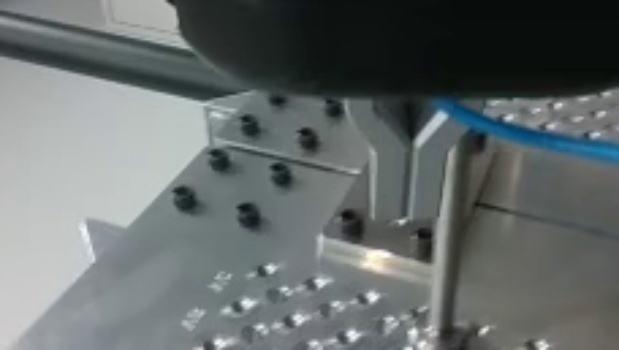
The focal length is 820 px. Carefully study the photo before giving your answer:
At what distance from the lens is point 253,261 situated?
1.047 feet

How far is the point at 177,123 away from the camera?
5.324 feet

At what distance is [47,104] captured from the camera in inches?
66.62

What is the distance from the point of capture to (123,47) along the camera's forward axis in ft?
1.678

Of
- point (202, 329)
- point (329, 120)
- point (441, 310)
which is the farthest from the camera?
point (329, 120)

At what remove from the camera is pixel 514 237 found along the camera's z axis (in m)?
0.325

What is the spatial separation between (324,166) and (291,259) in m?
0.062

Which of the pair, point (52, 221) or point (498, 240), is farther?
point (52, 221)

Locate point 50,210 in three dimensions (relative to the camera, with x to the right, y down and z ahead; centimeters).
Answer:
(-44.1, 6.0, 142.9)

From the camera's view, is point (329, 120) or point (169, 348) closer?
point (169, 348)

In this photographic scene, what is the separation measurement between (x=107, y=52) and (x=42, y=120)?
3.939 ft

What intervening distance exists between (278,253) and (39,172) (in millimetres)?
1281

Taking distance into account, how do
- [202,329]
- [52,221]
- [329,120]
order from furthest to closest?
1. [52,221]
2. [329,120]
3. [202,329]

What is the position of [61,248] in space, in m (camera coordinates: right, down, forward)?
(-0.399, 0.117, 1.352)

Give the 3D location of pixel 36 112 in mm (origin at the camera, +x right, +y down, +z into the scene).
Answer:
(-544, -125, 1670)

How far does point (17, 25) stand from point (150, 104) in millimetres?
1150

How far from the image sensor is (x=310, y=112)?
402 mm

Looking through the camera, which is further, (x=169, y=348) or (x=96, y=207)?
(x=96, y=207)

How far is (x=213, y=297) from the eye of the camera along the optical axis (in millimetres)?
305

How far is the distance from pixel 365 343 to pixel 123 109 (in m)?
1.446

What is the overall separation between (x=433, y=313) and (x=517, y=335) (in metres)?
0.034

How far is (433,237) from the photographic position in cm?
31.6

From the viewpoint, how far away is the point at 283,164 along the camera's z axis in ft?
1.192
